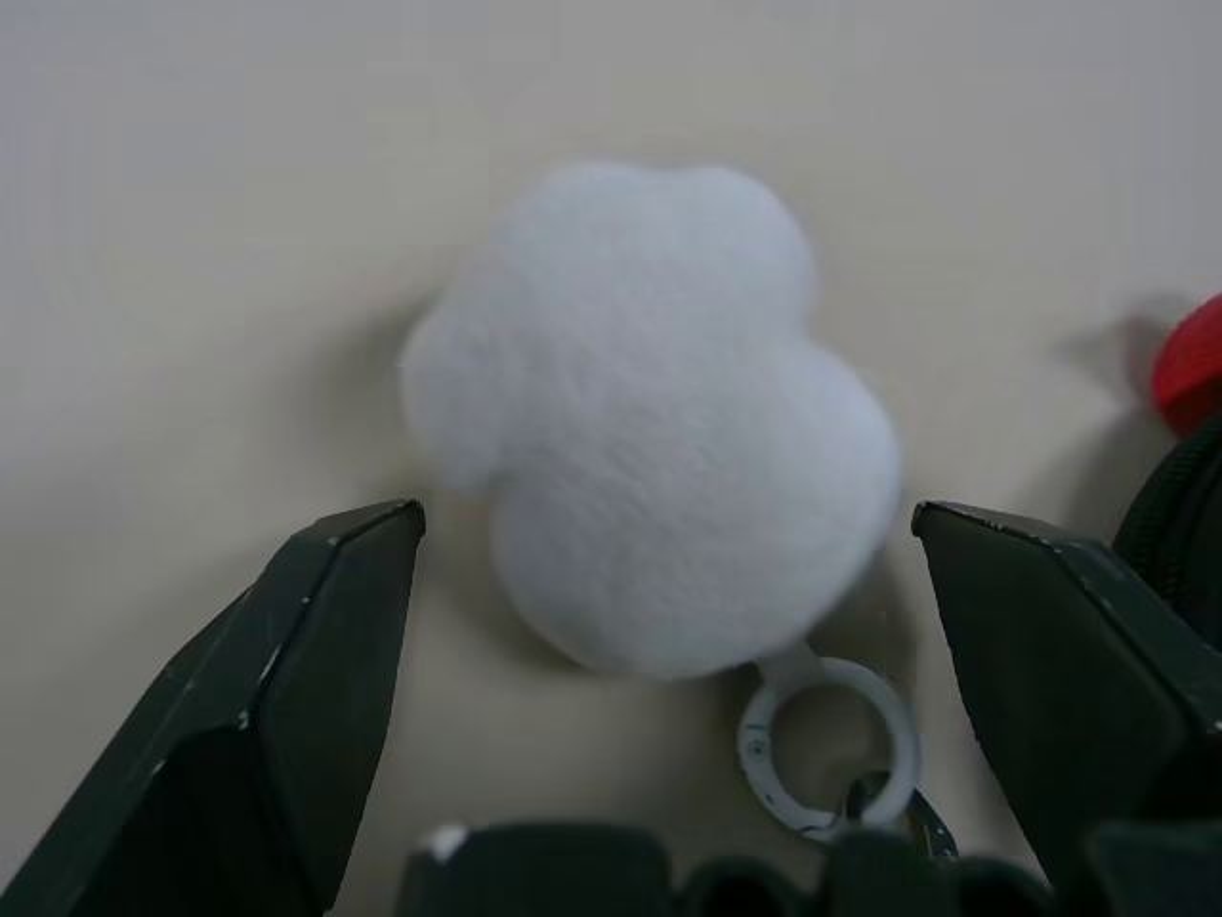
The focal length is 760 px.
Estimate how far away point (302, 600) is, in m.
0.07
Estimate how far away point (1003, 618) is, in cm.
8.0
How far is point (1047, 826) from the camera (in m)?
0.07
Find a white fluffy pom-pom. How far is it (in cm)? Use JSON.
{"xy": [650, 409], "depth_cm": 7.9}
